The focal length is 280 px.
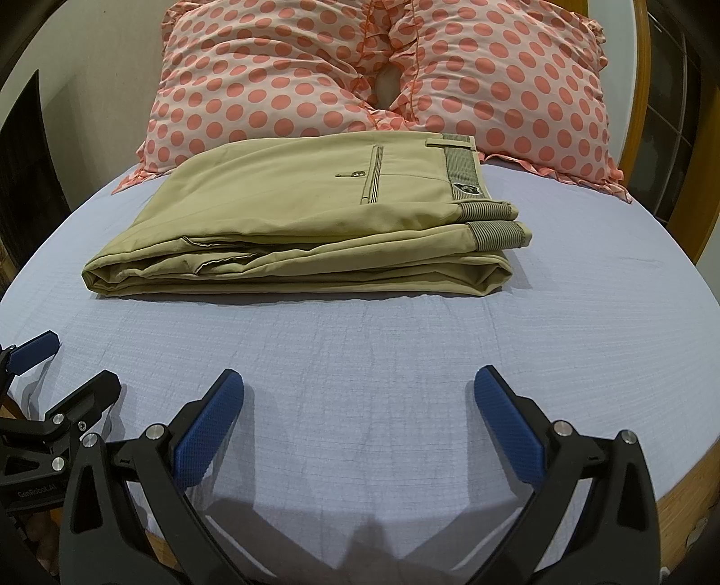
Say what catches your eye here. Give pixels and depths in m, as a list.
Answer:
- offset waistband (495, 234): 0.136 m

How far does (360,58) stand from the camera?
357mm

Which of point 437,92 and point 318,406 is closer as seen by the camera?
point 318,406

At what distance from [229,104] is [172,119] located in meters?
0.11

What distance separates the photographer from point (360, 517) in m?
0.07

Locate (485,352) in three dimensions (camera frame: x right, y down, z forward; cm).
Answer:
(6.1, 2.9, 12.2)

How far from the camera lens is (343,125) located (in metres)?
0.35

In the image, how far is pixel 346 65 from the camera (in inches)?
14.00

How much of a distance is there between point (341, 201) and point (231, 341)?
0.12 m

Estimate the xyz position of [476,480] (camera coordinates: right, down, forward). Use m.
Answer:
(0.045, 0.072, 0.081)

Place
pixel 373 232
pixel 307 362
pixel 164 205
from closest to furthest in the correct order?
pixel 307 362 < pixel 373 232 < pixel 164 205

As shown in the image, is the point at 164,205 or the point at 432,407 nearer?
the point at 432,407

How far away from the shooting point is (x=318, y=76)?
340 millimetres

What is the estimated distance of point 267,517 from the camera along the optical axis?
0.239 feet

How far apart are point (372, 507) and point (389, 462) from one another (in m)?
0.02

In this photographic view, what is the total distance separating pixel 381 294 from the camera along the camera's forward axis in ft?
0.50

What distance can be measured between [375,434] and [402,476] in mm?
20

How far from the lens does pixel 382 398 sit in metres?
0.11
